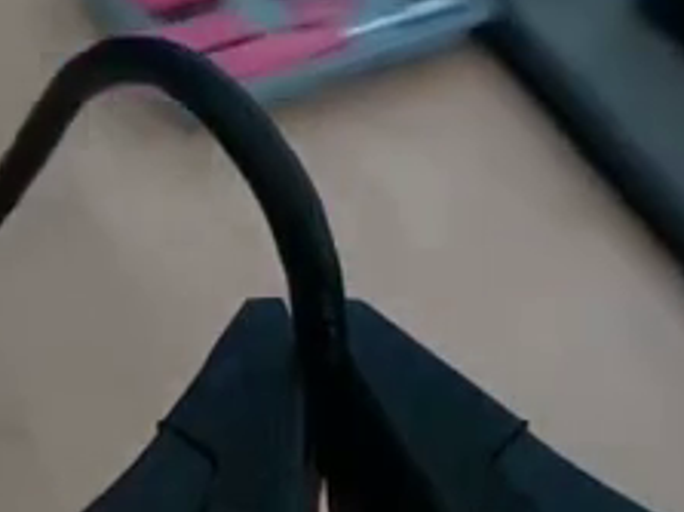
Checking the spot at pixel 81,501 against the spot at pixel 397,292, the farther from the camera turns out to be the spot at pixel 397,292.
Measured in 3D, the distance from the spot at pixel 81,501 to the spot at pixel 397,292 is 165 millimetres.
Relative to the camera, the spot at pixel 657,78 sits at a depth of 2188 millimetres.
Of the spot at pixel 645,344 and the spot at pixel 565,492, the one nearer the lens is the spot at pixel 565,492.
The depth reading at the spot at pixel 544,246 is 484 millimetres.
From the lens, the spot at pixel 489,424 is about 77 millimetres away.
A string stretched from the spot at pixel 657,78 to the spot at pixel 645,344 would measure 1842 millimetres.
